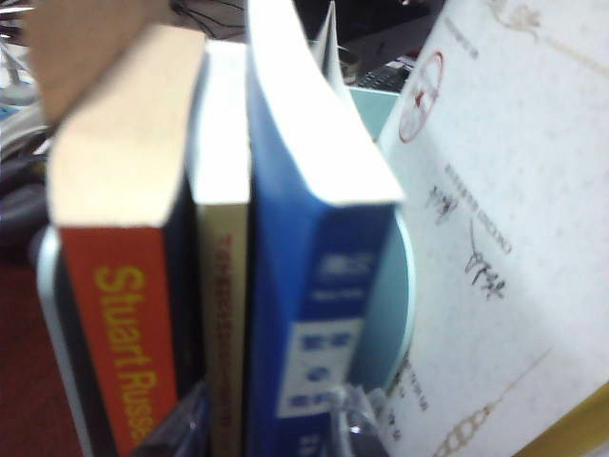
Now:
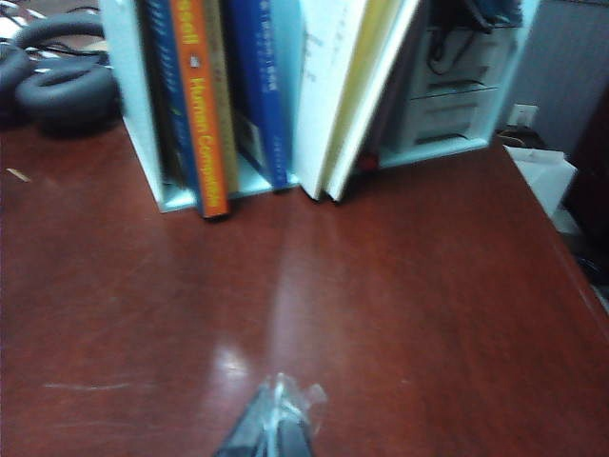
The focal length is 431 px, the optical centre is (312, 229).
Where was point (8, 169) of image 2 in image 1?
out of view
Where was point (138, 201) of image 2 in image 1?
out of view
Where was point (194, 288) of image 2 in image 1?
out of view
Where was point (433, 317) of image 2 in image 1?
out of view
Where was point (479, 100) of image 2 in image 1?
out of view
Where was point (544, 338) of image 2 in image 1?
out of view
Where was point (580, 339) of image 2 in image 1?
out of view
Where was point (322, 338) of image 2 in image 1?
out of view
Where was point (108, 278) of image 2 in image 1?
out of view
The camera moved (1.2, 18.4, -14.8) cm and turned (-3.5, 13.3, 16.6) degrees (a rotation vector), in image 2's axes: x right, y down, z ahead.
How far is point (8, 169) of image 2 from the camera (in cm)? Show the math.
Match in image 1: out of view, so can't triangulate
Estimated depth ≈ 38.8 cm
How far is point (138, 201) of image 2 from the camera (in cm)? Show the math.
Match in image 1: out of view, so can't triangulate
Estimated depth ≈ 36.3 cm
